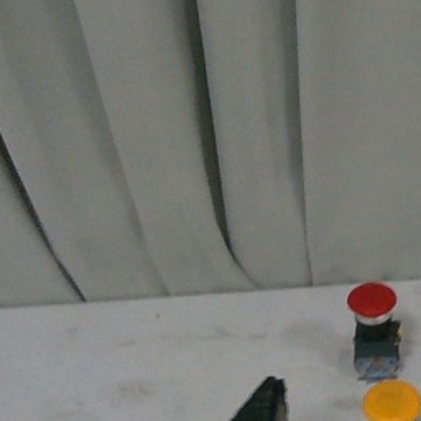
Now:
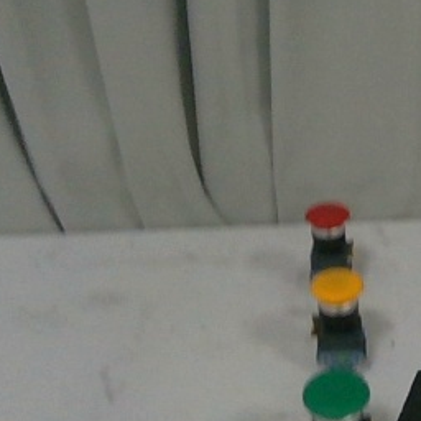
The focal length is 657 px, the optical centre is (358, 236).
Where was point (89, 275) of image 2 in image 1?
[115, 358]
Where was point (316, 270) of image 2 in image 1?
[362, 365]
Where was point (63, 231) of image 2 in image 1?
[84, 300]
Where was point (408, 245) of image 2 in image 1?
out of view
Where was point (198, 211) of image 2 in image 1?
[227, 277]
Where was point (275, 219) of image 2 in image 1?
[310, 282]
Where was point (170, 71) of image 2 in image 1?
[191, 143]
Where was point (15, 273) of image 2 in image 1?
[36, 357]
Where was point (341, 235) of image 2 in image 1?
[387, 320]
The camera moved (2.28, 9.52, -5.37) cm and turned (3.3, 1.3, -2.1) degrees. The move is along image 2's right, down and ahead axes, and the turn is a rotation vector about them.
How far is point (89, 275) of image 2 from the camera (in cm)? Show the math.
Match in image 1: (115, 358)
Lens distortion: small
Without the rotation = (115, 358) rotated by (-3.3, -1.3, 2.1) degrees = (90, 389)
Shift in y = 389 − 275 = 114 px
Pixels from centre = 389 − 236 = 153 px
Depth = (focal length × move down − pixels from centre × move ahead) / shift = (657 × 9.52 − 153 × (-5.37)) / 114 = (6254.64 − (-821.61)) / 114 = 7076.25 / 114 = 62.1 cm
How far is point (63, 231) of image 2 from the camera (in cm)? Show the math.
Match in image 1: (84, 300)
Lens distortion: small
Without the rotation = (84, 300) rotated by (-3.3, -1.3, 2.1) degrees = (61, 329)
Shift in y = 329 − 231 = 98 px
Pixels from centre = 329 − 236 = 93 px
Depth = (focal length × move down − pixels from centre × move ahead) / shift = (657 × 9.52 − 93 × (-5.37)) / 98 = (6254.64 − (-499.41)) / 98 = 6754.05 / 98 = 68.9 cm
